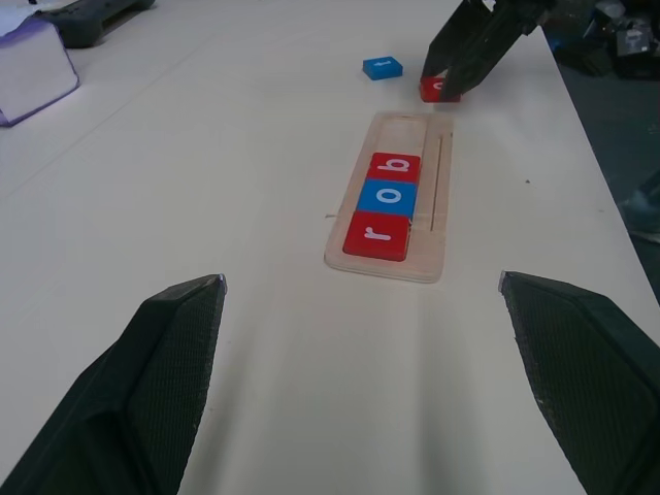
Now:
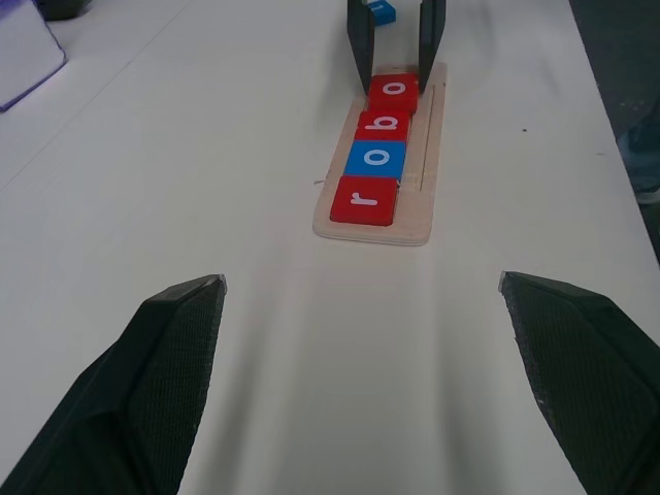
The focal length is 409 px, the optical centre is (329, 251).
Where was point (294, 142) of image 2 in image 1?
[306, 177]
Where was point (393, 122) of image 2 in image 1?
[404, 164]
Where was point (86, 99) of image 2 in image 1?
[96, 121]
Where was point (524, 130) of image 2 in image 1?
[527, 182]
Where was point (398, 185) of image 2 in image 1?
[410, 223]
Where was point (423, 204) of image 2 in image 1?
[435, 243]
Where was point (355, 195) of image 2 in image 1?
[368, 229]
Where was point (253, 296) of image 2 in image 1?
[262, 323]
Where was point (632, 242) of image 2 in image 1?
[638, 292]
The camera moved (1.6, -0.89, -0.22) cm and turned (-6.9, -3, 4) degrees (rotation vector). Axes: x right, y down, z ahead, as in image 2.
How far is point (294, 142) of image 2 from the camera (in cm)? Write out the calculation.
Match in image 1: (306, 177)
Lens distortion: small
With the camera's turn undone = (306, 177) rotated by (6.9, 3, -4) degrees = (320, 126)
Disparity in x = 320 - 294 = 26 px
Pixels from centre = 320 - 329 = -9 px
Depth = (focal length * move right - pixels from centre * move ahead) / disparity = (409 * 1.6 - (-9) * (-0.22)) / 26 = (654.4 - 1.98) / 26 = 652.42 / 26 = 25.1 cm
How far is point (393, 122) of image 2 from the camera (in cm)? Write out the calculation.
Match in image 1: (404, 164)
Lens distortion: small
With the camera's turn undone = (404, 164) rotated by (6.9, 3, -4) degrees = (421, 104)
Disparity in x = 421 - 393 = 28 px
Pixels from centre = 421 - 329 = 92 px
Depth = (focal length * move right - pixels from centre * move ahead) / disparity = (409 * 1.6 - 92 * (-0.22)) / 28 = (654.4 - (-20.24)) / 28 = 674.64 / 28 = 24.1 cm
